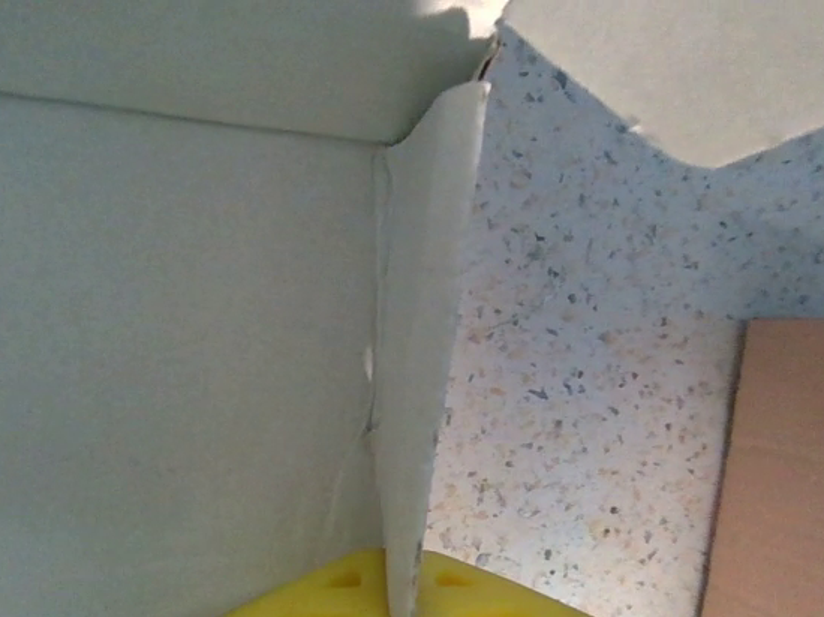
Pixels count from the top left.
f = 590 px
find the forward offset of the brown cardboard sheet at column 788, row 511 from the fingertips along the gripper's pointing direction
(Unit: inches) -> About 1.6 inches.
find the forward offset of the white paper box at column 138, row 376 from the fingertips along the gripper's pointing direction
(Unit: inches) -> About 0.7 inches.
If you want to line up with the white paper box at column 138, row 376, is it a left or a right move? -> Confirmed: left.
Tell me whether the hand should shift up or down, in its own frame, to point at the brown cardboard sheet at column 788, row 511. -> Go down.
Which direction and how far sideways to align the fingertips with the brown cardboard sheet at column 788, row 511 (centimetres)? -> Close to 9.3 centimetres to the right.
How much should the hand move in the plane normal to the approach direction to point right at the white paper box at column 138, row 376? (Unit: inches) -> The gripper should go 1.7 inches to the left and 1.1 inches up.
